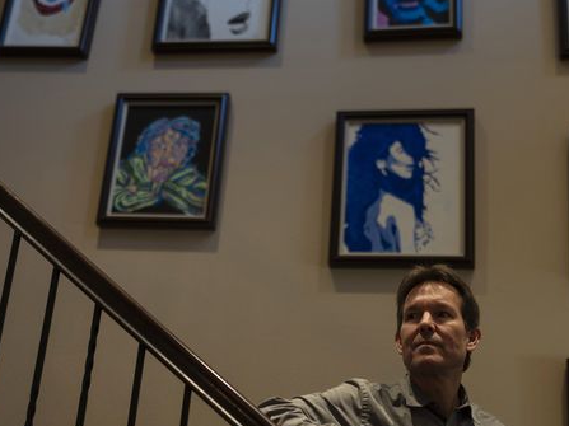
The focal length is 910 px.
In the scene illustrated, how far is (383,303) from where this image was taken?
3299 mm

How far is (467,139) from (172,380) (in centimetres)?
144

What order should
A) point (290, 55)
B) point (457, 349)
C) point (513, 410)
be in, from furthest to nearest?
1. point (290, 55)
2. point (513, 410)
3. point (457, 349)

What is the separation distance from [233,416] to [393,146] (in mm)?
1752

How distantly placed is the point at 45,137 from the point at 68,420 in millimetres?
1201

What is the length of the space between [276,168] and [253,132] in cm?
19

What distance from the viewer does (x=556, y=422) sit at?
10.0ft

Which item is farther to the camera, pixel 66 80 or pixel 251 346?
pixel 66 80

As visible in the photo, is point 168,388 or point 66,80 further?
point 66,80

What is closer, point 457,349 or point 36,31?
point 457,349

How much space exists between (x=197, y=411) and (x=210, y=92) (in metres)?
1.33

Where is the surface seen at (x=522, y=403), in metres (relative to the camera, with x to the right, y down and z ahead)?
(0.81, 0.65, 3.10)

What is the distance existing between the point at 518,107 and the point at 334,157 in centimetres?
74

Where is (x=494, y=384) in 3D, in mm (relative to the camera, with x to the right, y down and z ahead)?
(726, 594, 3129)

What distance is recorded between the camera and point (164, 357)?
7.13 ft

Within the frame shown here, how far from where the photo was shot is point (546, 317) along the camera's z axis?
3.20 metres

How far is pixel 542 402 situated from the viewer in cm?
309

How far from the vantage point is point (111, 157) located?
3.70 metres

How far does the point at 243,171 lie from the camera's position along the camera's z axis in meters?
3.63

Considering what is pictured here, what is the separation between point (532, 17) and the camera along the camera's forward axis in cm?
371

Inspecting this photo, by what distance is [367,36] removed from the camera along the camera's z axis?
375cm

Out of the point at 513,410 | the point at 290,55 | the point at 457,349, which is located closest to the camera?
the point at 457,349

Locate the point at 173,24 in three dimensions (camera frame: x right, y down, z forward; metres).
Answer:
(-0.47, -0.81, 3.93)
